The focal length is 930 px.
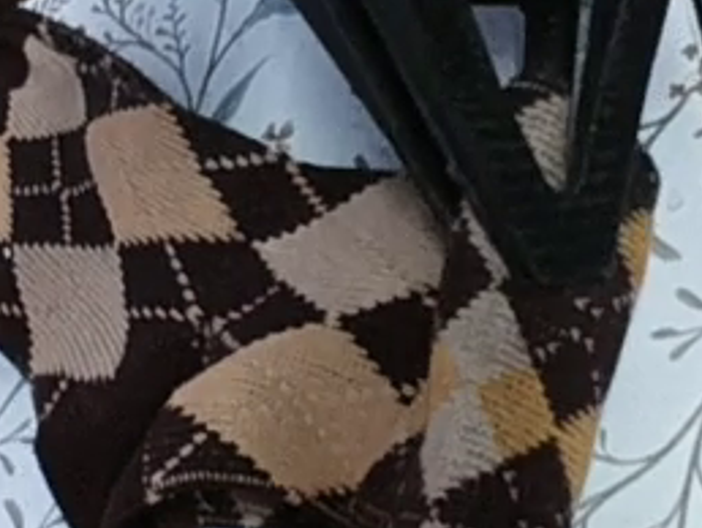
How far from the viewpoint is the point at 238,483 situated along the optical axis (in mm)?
158

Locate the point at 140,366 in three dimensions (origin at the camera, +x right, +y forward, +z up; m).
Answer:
(-0.043, 0.185, -0.021)

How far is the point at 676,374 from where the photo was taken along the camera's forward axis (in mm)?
157

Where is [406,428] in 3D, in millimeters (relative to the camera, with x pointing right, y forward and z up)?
(9, 159, -28)

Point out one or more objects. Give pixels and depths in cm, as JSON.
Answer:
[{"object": "socks", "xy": [259, 319], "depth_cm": 18.0}]

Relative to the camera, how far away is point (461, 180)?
14.5 cm

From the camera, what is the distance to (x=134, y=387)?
7.24 inches

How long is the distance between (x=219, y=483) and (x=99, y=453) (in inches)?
1.39

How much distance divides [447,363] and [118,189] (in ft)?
0.303

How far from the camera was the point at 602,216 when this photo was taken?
14.7 cm

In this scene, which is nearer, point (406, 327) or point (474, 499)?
point (474, 499)

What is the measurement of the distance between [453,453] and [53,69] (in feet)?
0.466

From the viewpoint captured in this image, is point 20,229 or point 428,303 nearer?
point 428,303

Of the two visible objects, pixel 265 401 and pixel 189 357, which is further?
pixel 189 357

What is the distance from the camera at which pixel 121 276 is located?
19.4cm

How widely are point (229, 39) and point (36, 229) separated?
2.94 inches

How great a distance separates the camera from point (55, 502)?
0.606ft

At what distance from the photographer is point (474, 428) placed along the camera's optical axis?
0.139 meters
